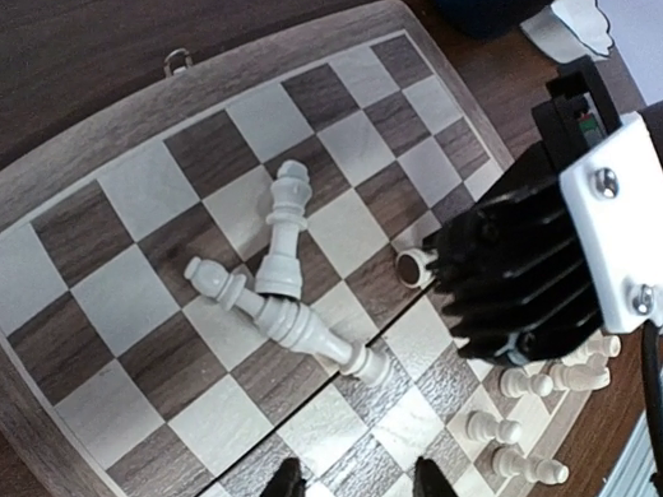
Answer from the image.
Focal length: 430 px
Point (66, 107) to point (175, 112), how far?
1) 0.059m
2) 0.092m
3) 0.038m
1)

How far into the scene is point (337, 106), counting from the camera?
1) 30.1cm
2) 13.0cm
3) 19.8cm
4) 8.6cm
3)

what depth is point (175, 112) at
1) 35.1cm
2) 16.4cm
2)

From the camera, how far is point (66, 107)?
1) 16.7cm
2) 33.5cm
1)

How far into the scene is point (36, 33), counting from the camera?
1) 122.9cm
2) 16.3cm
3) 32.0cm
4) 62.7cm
2)

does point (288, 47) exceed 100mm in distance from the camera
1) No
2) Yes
2)

